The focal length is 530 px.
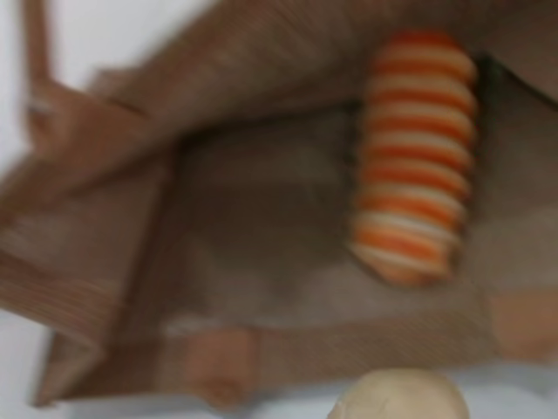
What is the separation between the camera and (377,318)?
0.281 metres

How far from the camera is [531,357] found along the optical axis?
23.8 cm

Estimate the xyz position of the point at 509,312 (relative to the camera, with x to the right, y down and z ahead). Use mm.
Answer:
(105, 47, 249)

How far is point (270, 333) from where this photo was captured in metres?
0.289

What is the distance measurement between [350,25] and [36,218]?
18.7 cm

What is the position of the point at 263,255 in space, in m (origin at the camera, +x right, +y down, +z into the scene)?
(-0.013, 0.027, 0.315)

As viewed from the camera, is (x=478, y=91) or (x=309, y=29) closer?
(x=309, y=29)

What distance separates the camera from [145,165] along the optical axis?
0.328 m

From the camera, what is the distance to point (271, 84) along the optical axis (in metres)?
0.300

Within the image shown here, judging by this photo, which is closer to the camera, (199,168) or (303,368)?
(303,368)

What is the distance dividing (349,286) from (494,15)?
0.593ft

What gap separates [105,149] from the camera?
0.821 feet

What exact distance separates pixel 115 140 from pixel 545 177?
22.4 centimetres

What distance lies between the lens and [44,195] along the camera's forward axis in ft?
0.839

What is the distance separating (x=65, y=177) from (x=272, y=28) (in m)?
0.121

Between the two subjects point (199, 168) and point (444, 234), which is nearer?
point (444, 234)

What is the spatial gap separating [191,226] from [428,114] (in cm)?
15.7

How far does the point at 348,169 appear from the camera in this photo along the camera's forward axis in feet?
1.099

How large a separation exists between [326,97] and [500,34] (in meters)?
0.109

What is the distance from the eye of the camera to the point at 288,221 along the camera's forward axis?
32.5cm

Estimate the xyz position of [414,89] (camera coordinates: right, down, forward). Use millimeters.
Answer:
(71, -66, 290)
